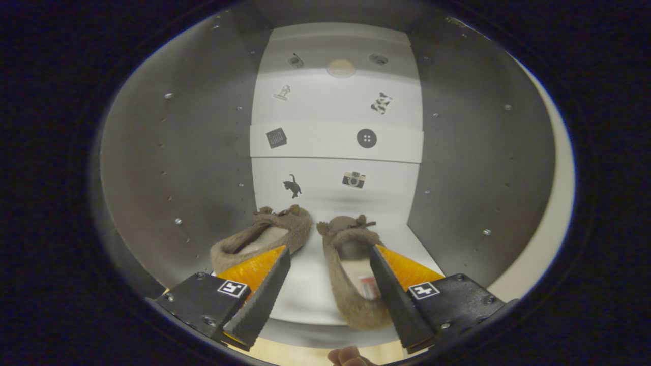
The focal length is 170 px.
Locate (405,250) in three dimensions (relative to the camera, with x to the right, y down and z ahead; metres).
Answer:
(0.132, 0.123, 0.254)

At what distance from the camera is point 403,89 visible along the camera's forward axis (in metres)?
0.253

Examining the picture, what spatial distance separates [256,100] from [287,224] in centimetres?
28.5

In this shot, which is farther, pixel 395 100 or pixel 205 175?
pixel 395 100

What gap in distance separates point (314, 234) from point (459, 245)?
253mm

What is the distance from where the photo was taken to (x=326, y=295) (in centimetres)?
17.0

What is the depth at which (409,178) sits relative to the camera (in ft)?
0.994

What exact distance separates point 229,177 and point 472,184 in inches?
13.99

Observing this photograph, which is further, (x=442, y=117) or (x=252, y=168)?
(x=252, y=168)

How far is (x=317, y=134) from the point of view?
0.947ft

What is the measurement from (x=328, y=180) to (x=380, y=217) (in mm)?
142

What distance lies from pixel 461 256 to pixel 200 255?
34.7 centimetres

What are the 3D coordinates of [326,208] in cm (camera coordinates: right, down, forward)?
(-0.8, 4.4, 33.5)

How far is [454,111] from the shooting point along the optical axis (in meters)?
0.163

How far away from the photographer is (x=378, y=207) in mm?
327

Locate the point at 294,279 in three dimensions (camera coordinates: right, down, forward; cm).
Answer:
(-4.9, 14.2, 19.5)

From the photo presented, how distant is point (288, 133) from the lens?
0.290 meters

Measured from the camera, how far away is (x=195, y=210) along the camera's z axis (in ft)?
0.520

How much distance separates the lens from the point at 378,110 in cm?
27.1

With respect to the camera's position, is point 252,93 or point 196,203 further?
point 252,93

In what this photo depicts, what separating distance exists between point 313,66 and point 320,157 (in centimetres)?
22.7
